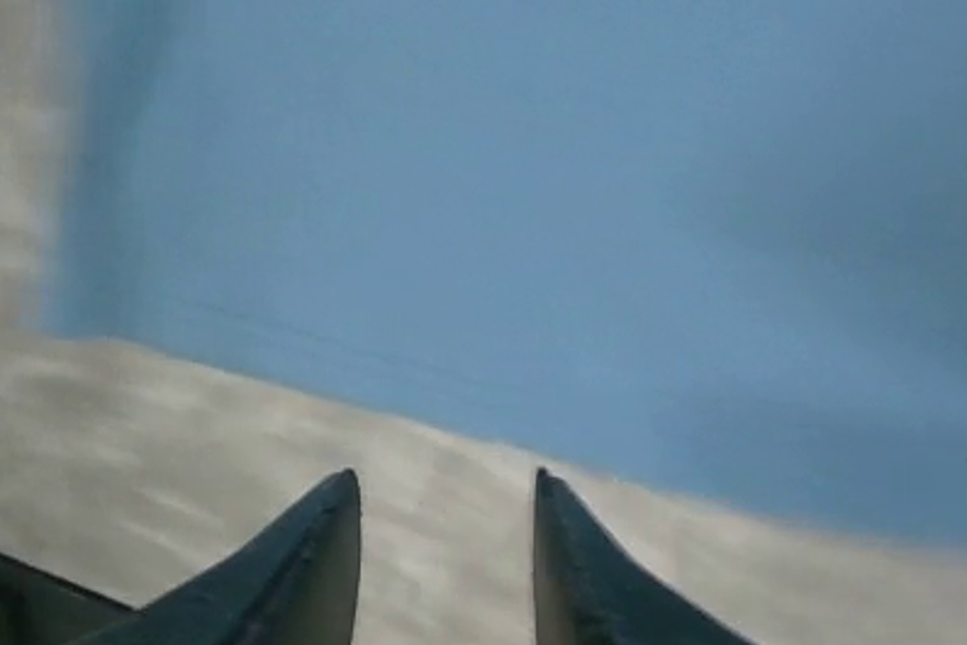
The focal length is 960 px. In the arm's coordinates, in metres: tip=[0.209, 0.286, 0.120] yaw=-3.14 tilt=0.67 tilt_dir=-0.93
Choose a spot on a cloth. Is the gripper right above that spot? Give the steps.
Cloth: at (758, 156)
Where the gripper would land: (646, 323)
Offset right in the picture ≈ 0.024 m
Offset up in the picture ≈ 0.042 m
Picture right, in the arm's axes = (cos(yaw), sin(yaw)) = (cos(-3.14), sin(-3.14)) = (-1.000, -0.002)
Picture up, in the arm's axes = (-sin(yaw), cos(yaw)) = (0.002, -1.000)
Move = offset right × picture right + offset up × picture up = 0.024 × (-1.000, -0.002) + 0.042 × (0.002, -1.000) = (-0.024, -0.042) m
Target = tip + move = (0.209, 0.286) + (-0.024, -0.042) = (0.185, 0.244) m
Length of the move = √((-0.024)² + (-0.042)²) = 0.048 m
Lined up (within 0.02 m)? 0.048 ≥ 0.02, so no
